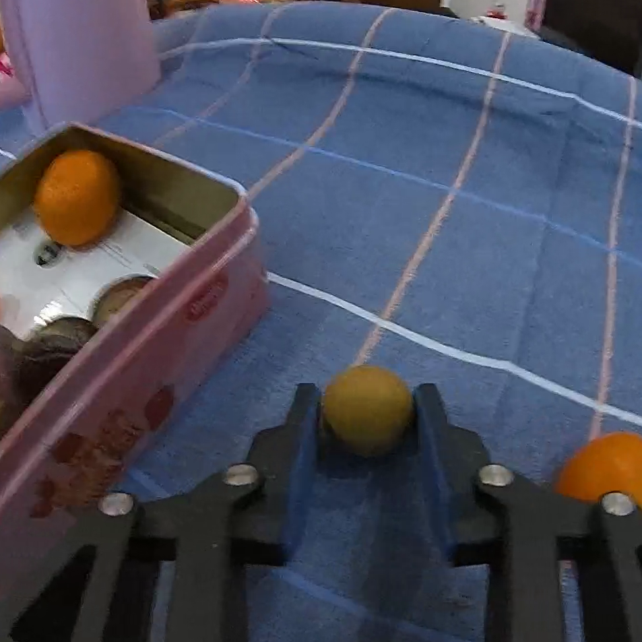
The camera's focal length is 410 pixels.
[request] Calculate the distance from the tall pink kettle at pixel column 62, row 1 to the small yellow-brown fruit at pixel column 368, row 418. I need it in cm.
[reply] 34.1 centimeters
[request] Can you tell me which is farther away, the pink tin box at pixel column 223, row 257 or the tall pink kettle at pixel column 62, row 1?
[reply] the tall pink kettle
[request] Planning a pinch grasp on the small yellow-brown fruit at pixel column 368, row 418: how wide is it (cm)?
[reply] 2.5 centimeters
[request] Which is the closer of the two, the cloth at pixel column 560, row 230 or the small yellow-brown fruit at pixel column 368, row 418?
[reply] the small yellow-brown fruit
